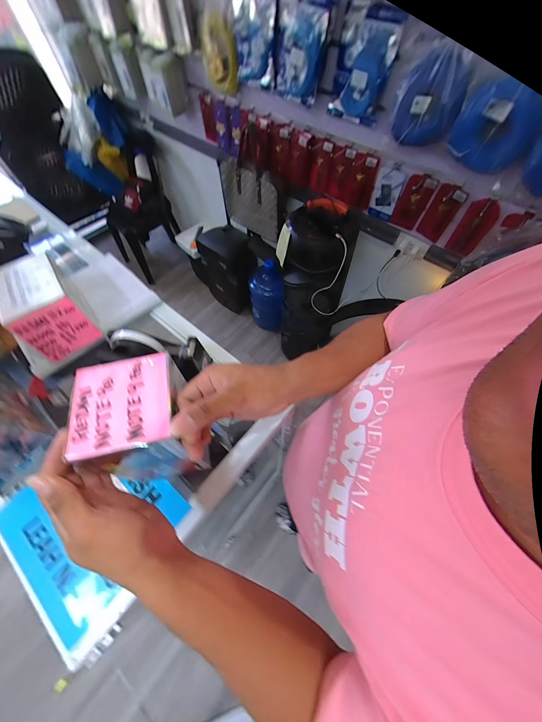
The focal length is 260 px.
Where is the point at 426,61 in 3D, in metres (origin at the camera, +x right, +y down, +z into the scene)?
(0.390, -0.751, 0.654)

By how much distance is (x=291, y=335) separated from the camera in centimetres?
138.3

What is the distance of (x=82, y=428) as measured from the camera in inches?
9.70

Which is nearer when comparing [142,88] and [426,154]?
[426,154]

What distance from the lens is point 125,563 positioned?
21.3 centimetres

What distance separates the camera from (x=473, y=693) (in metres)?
0.14

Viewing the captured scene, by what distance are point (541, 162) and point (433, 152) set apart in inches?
9.92

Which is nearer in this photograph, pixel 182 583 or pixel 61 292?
pixel 182 583

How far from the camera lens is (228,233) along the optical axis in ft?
4.89

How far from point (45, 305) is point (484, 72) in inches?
39.06

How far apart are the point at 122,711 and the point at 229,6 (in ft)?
7.52

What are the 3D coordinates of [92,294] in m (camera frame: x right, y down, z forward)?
(-0.369, -0.137, 0.541)

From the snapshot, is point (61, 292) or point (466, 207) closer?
point (61, 292)

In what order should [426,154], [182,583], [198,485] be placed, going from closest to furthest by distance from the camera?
[182,583] → [198,485] → [426,154]

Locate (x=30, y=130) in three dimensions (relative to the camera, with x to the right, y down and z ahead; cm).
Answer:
(-128.2, -123.0, 139.4)

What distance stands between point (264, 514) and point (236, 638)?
1.10 meters

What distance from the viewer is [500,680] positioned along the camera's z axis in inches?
5.11

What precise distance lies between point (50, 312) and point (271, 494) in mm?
1164

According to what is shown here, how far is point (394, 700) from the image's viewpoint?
0.553 feet

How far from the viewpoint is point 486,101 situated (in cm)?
59.2

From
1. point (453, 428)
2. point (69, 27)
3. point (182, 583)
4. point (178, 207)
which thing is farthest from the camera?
point (178, 207)

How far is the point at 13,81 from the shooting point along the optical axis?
1.24 metres

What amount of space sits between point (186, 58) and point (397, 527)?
139.5 cm
